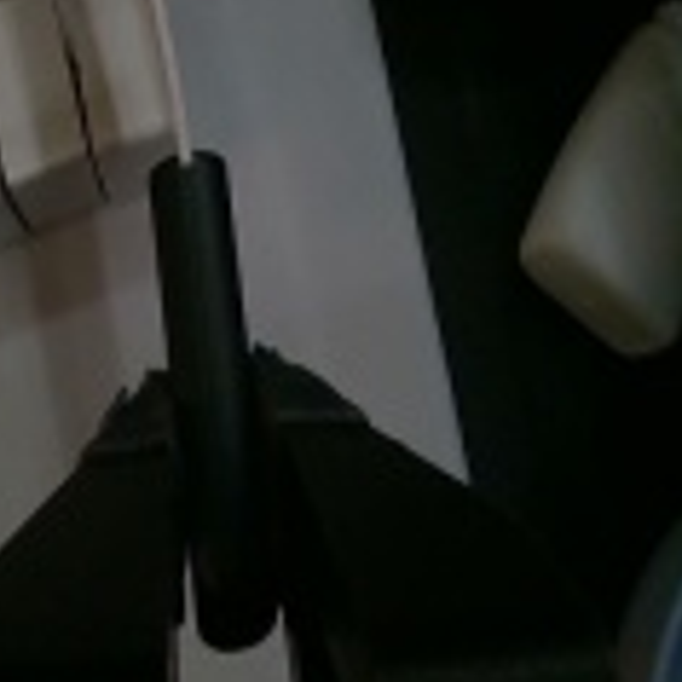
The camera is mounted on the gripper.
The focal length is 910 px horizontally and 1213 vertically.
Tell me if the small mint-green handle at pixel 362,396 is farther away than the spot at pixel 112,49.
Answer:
can't see any small mint-green handle
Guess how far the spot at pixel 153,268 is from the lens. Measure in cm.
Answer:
25.1
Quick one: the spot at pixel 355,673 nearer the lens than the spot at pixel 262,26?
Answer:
yes
